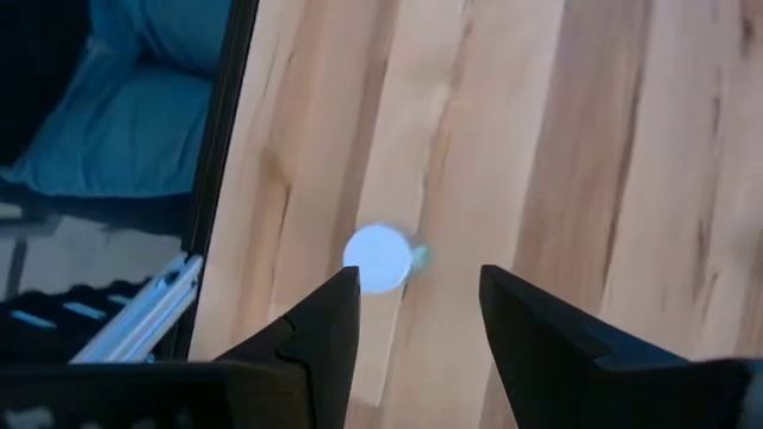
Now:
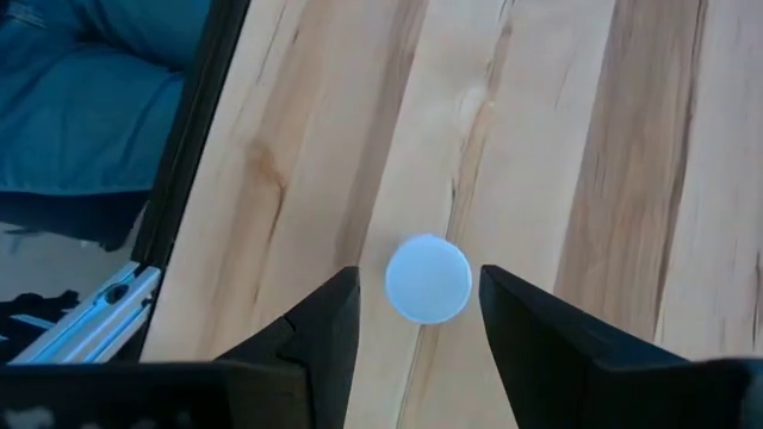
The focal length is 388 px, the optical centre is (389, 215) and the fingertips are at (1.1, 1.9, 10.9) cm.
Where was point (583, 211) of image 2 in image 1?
[538, 192]
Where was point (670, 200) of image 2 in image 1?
[618, 176]
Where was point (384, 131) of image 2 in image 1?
[366, 132]
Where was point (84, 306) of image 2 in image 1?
[149, 287]
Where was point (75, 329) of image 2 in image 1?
[143, 306]
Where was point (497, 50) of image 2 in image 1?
[460, 50]
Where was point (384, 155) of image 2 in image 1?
[367, 154]
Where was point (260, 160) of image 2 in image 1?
[270, 164]
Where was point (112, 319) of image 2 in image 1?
[168, 298]
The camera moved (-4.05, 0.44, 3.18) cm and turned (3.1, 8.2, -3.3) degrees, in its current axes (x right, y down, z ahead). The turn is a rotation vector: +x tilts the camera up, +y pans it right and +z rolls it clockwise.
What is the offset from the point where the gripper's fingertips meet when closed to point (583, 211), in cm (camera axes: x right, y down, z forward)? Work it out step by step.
In image 1: (538, 192)
Lens distortion: small
Without the rotation = (538, 192) rotated by (-3.1, -8.2, 3.3) degrees = (478, 220)
Disparity in x = 478 - 583 = -105 px
Pixels from centre = 478 - 389 = 89 px
Depth = (focal length * move right - pixels from centre * move ahead) / disparity = (388 * (-4.05) - 89 * 3.18) / (-105) = (-1571.4 - 283.02) / (-105) = -1854.42 / (-105) = 17.7 cm
Right of the camera = (x - centre x) * depth / focal length = (583 - 389) * 17.7 / 388 = 8.8 cm
Down from the camera = (y - centre y) * depth / focal length = (211 - 215) * 17.7 / 388 = -0.2 cm
From the fingertips = (right, down, depth) - fingertips = (8.8, -0.2, 17.7) - (1.1, 1.9, 10.9) = (7.7, -2.1, 6.8) cm
Between the fingers? no
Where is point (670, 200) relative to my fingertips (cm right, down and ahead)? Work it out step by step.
In image 1: (618, 176)
Lens distortion: small
Without the rotation = (618, 176) rotated by (-3.1, -8.2, 3.3) degrees = (549, 210)
Disparity in x = 549 - 670 = -121 px
Pixels from centre = 549 - 389 = 160 px
Depth = (focal length * move right - pixels from centre * move ahead) / disparity = (388 * (-4.05) - 160 * 3.18) / (-121) = (-1571.4 - 508.8) / (-121) = -2080.2 / (-121) = 17.2 cm
Right of the camera ~ 12.6 cm
Down from the camera ~ -0.6 cm
From the fingertips = (right, down, depth) - fingertips = (12.6, -0.6, 17.2) - (1.1, 1.9, 10.9) = (11.5, -2.5, 6.3) cm
Between the fingers? no
